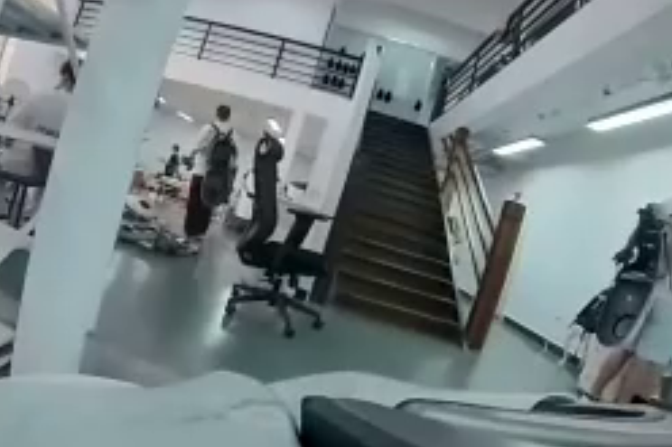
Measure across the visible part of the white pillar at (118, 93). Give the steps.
Physical span ≈ 27.2 cm
Opposite edges: (80, 81), (152, 104)
Apparent span = √((152 − 80)² + (104 − 81)²) = 76 px
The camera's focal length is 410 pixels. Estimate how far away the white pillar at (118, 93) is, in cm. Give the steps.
Depth = focal length × physical span ÷ apparent span = 410 × 27.2 ÷ 76 = 146.7 cm
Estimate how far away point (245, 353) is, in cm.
187.2
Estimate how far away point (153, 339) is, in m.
1.730
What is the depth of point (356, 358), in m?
2.179
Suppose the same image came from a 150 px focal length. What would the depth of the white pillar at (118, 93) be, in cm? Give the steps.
Depth = focal length × physical span ÷ apparent span = 150 × 27.2 ÷ 76 = 53.7 cm
